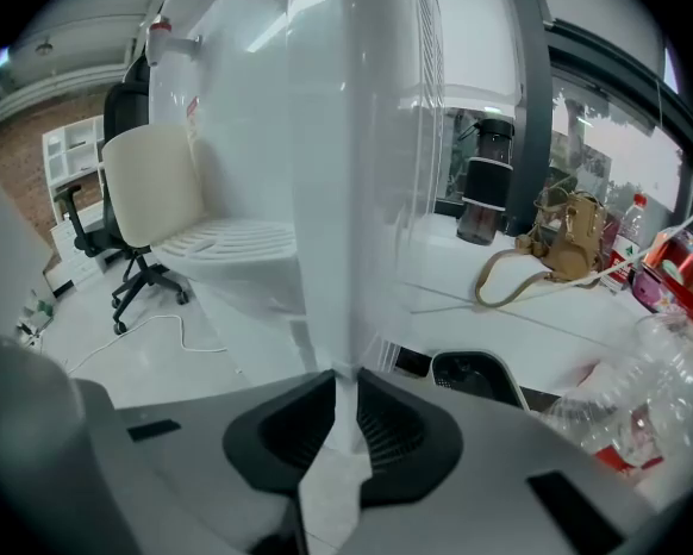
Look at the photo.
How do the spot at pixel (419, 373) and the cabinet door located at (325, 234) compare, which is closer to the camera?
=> The cabinet door located at (325, 234).
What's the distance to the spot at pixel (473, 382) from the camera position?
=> ~12.1 inches.
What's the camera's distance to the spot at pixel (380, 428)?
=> ~2.9 inches.
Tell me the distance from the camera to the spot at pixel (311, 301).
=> ~3.7 inches.
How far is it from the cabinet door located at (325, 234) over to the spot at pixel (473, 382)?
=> ~17.5 inches.
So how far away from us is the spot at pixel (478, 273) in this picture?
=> ~11.6 inches.
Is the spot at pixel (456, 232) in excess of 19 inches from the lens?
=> Nope.
